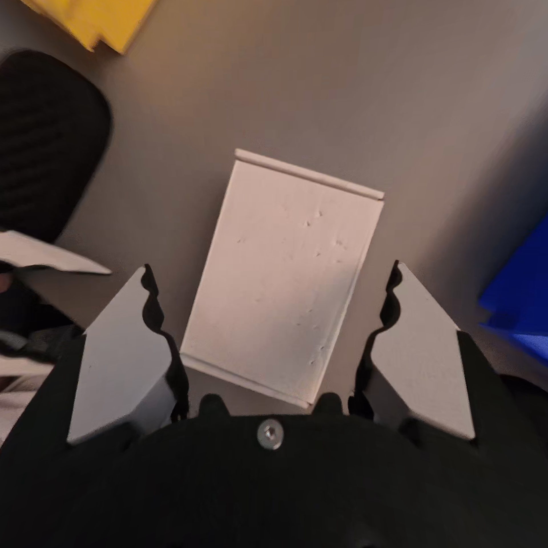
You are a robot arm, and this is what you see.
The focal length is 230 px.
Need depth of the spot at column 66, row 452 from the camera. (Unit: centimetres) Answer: About 5.1cm from the camera.
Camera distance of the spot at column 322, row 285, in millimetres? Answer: Somewhere near 156mm.
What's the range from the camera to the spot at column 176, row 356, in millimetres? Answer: It's 73mm away.
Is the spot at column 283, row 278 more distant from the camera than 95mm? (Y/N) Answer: Y
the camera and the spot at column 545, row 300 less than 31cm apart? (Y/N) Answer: Y
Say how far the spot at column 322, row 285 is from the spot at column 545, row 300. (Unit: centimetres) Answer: They're about 13.0cm apart.
